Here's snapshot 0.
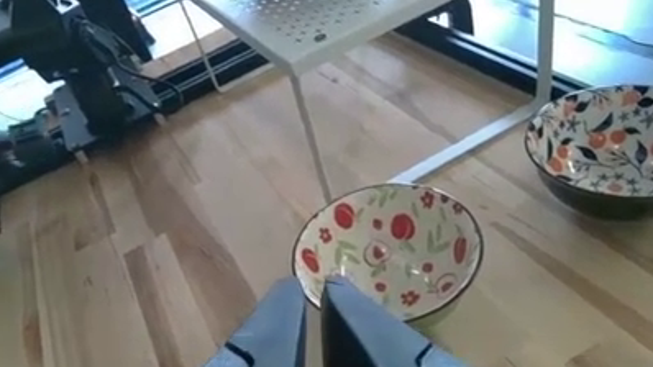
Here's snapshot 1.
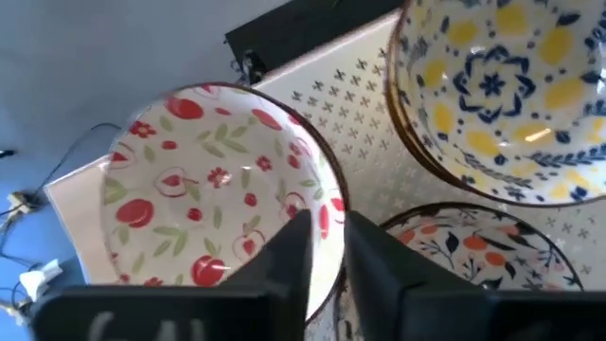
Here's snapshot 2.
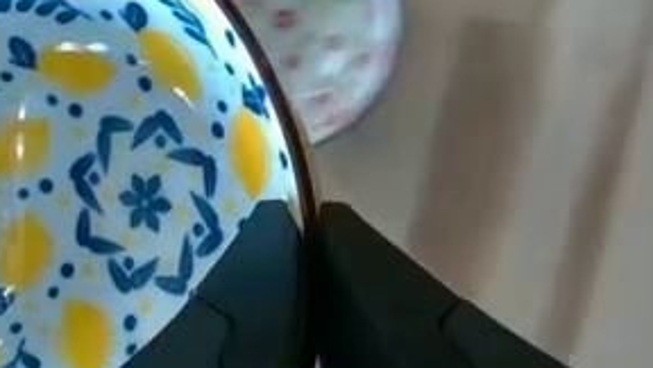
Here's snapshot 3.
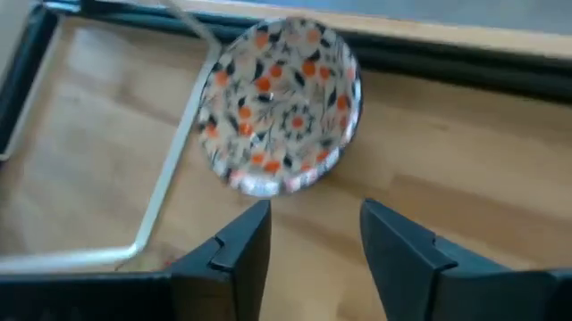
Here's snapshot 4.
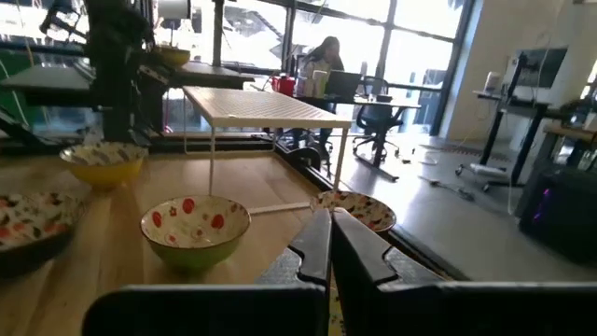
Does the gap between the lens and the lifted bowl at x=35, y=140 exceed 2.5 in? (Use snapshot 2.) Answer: Yes
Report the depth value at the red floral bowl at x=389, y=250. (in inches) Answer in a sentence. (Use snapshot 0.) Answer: From the lens, the red floral bowl at x=389, y=250 is about 15.8 in away.
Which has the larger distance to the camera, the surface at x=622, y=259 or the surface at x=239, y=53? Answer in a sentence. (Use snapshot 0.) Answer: Of the two, the surface at x=622, y=259 and the surface at x=239, y=53, the farther is the surface at x=239, y=53.
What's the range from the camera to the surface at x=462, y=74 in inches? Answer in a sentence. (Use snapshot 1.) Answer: From the lens, the surface at x=462, y=74 is about 6.5 in away.
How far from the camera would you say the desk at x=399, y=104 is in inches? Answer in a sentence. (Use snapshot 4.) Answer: The desk at x=399, y=104 has a depth from the camera of 130.0 in.
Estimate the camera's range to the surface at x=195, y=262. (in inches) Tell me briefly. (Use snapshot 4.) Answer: The camera depth at the surface at x=195, y=262 is 12.2 in.
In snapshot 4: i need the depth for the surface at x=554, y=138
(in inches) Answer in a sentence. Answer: From where the picture was taken, the surface at x=554, y=138 is about 103.2 in away.
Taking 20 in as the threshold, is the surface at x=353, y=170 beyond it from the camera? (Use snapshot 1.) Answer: No
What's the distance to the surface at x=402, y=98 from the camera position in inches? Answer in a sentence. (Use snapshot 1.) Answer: From where the picture was taken, the surface at x=402, y=98 is about 5.4 in away.
